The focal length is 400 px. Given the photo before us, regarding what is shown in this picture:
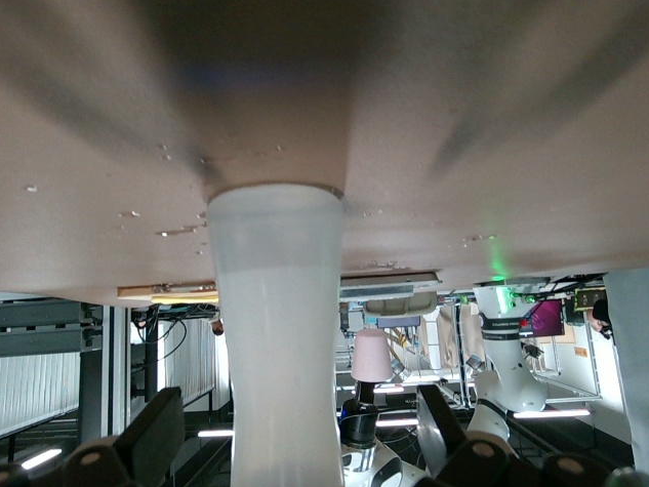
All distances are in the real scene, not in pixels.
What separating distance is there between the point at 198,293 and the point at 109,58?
0.59 meters

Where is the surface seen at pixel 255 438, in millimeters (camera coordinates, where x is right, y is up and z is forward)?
(-30, -86, 175)

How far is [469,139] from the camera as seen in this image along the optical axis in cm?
14.5

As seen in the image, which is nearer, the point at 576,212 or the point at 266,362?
the point at 266,362

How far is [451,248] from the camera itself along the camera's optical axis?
437mm

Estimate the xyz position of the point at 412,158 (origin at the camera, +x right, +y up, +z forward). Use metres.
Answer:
(0.036, 0.035, 0.161)

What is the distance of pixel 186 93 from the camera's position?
0.343 ft

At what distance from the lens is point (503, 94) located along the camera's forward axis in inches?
4.51

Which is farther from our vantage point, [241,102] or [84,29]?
[241,102]

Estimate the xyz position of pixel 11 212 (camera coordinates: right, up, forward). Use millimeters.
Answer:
(-158, 16, 200)

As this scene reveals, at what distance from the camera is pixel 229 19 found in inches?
3.12

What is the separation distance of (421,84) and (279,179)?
0.283 ft

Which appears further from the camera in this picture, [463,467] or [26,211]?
[26,211]

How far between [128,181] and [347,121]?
0.330 feet

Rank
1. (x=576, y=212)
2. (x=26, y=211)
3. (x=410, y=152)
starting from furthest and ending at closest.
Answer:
(x=576, y=212) → (x=26, y=211) → (x=410, y=152)

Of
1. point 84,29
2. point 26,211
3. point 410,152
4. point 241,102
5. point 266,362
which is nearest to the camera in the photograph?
point 84,29

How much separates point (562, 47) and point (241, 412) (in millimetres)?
181

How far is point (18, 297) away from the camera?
0.87 meters

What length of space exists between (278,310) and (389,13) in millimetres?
130

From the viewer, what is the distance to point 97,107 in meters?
0.11

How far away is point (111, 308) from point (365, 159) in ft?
2.69

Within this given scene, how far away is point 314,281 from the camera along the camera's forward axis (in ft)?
0.61

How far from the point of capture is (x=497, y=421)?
3.863ft
